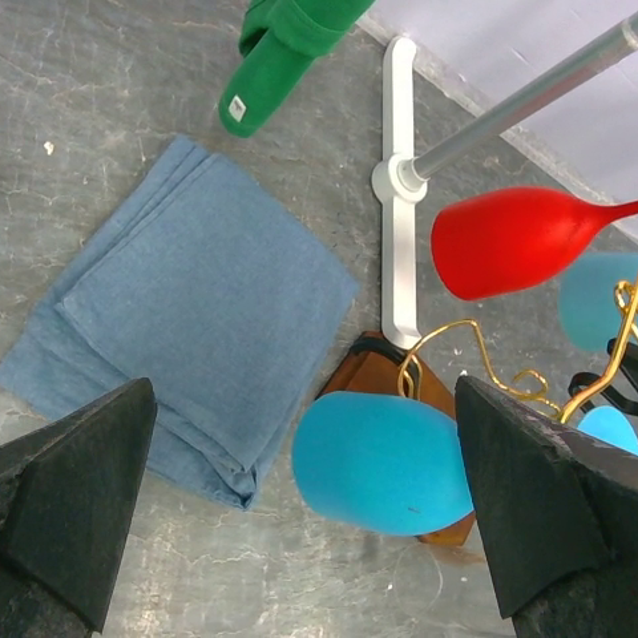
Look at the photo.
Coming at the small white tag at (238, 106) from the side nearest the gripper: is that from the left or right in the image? right
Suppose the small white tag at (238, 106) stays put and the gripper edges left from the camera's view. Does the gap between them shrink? yes
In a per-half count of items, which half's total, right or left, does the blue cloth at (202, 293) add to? left
